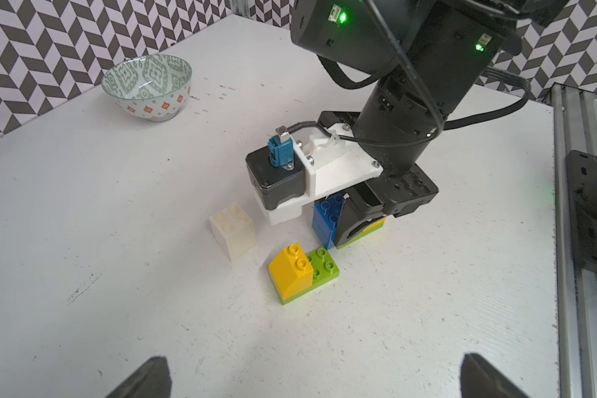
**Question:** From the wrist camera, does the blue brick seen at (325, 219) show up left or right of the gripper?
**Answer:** right

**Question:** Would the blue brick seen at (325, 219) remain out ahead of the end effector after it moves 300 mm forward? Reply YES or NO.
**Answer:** NO

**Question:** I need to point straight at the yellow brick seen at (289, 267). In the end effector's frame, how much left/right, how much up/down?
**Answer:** 6 mm left; 89 mm down

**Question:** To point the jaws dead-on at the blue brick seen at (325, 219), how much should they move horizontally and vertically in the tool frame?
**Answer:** 29 mm right; 70 mm down

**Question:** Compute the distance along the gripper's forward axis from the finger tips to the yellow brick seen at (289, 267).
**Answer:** about 144 mm

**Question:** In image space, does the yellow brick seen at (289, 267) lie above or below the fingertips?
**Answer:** above

